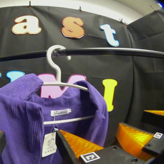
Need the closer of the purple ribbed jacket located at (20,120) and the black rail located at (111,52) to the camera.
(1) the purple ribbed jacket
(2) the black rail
(1) the purple ribbed jacket

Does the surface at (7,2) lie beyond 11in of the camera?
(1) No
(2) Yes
(2) Yes

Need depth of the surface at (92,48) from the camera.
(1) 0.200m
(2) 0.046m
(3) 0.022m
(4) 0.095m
(1) 0.200m

